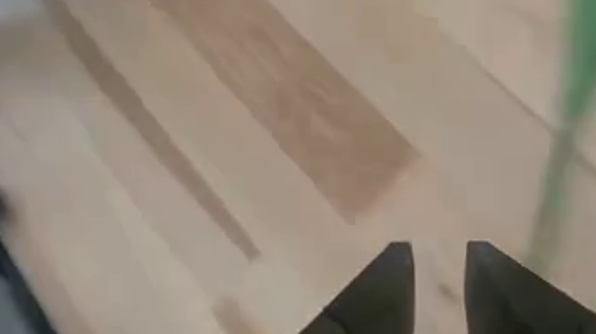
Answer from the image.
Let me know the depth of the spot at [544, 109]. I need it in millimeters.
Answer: 205 millimeters
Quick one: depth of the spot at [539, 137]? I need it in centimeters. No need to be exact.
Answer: 21 centimeters
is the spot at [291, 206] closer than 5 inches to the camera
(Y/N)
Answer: N
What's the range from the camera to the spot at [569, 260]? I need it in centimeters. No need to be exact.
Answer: 20 centimeters
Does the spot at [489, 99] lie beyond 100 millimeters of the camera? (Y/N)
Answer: Y
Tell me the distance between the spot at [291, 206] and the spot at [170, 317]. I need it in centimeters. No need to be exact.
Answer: 10 centimeters
